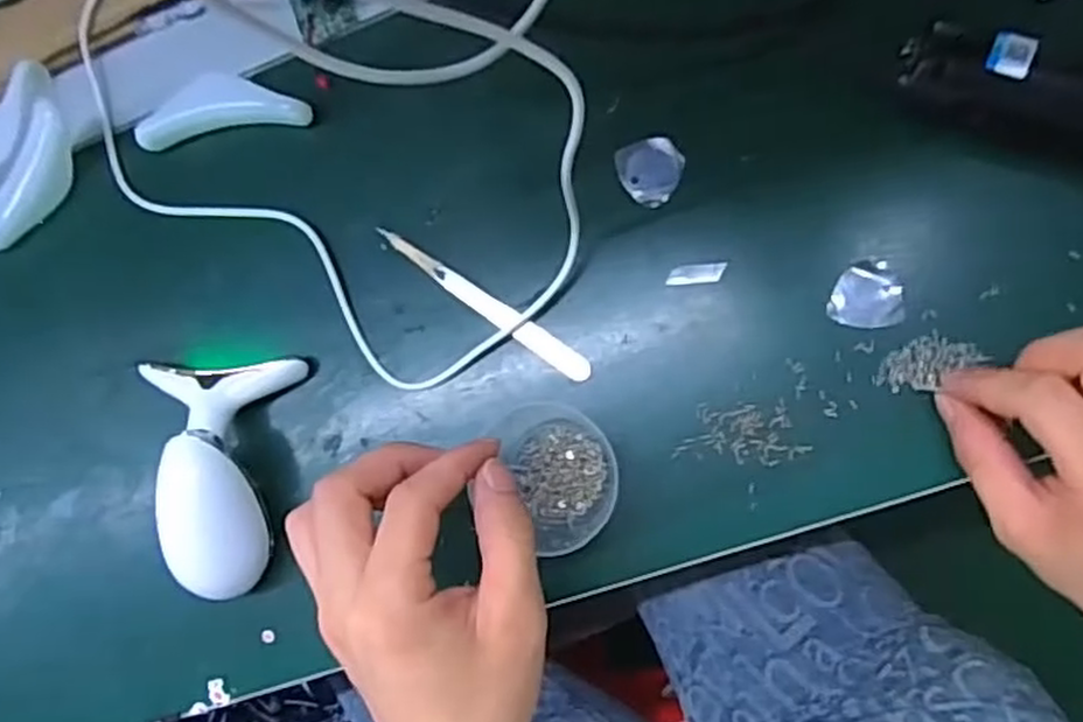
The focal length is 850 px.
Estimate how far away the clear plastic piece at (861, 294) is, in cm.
38.8
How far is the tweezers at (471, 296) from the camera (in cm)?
41.1
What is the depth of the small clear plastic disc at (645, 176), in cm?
40.0
